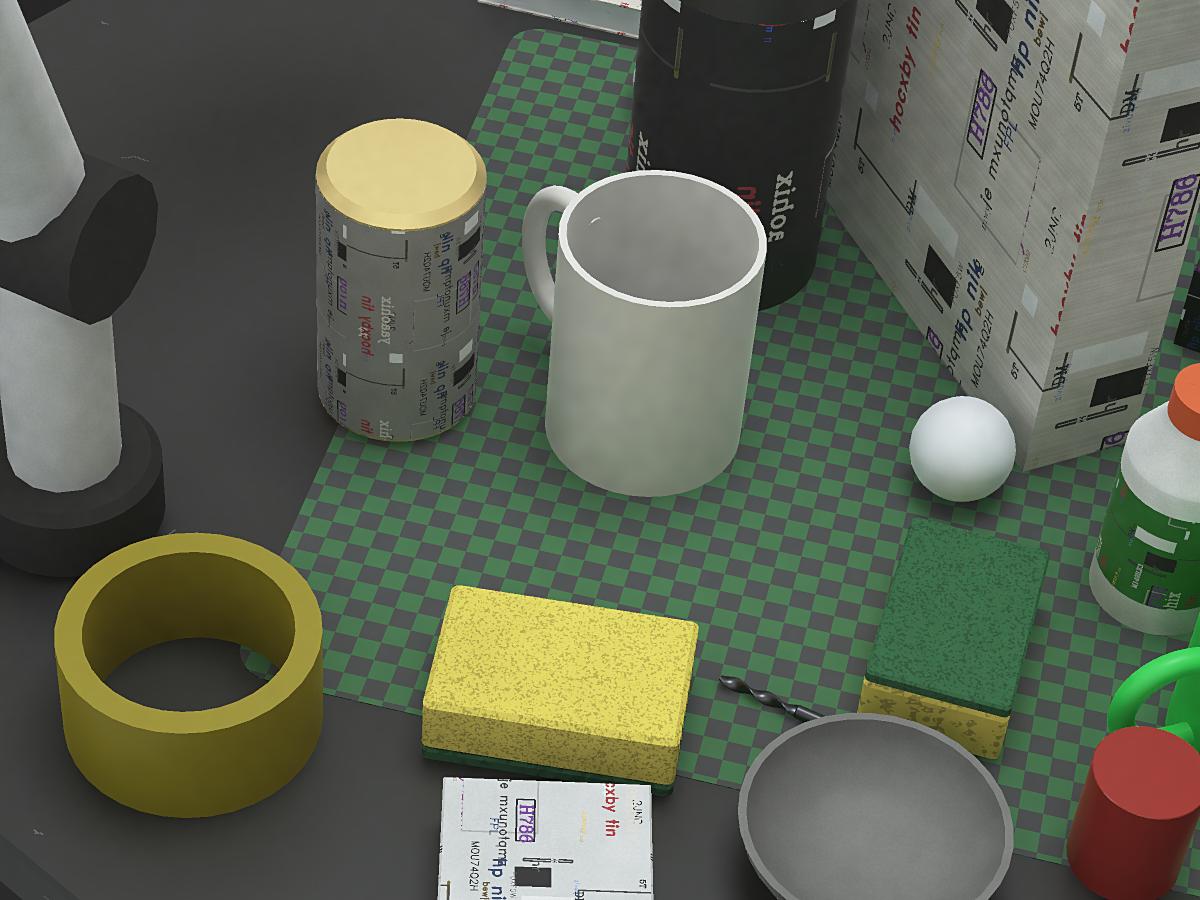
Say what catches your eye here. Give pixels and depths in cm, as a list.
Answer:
- bowl [873, 814]: 101.5 cm
- can [399, 278]: 107.0 cm

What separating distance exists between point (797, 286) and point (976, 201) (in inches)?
4.45

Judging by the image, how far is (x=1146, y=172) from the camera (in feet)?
3.439

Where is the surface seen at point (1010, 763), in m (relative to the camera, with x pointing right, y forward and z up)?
(0.154, 1.041, -0.117)

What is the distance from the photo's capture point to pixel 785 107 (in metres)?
1.130

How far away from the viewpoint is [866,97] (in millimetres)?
1201

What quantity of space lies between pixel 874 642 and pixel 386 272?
0.767 ft

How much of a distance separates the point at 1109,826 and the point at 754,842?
0.409 ft

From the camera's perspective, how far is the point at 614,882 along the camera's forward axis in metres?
0.957

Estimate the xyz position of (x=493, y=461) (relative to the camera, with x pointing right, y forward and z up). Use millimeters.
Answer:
(-43, 1135, -5)

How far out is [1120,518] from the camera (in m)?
1.069

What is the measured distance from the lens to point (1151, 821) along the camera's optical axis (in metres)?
0.965

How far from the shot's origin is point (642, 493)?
1.125 m

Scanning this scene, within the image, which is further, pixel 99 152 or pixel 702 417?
pixel 99 152

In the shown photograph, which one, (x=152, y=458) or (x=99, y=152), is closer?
(x=152, y=458)

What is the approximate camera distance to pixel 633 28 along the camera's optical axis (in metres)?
1.342

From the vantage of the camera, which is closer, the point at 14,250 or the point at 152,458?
the point at 14,250

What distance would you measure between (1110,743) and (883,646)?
0.096 metres
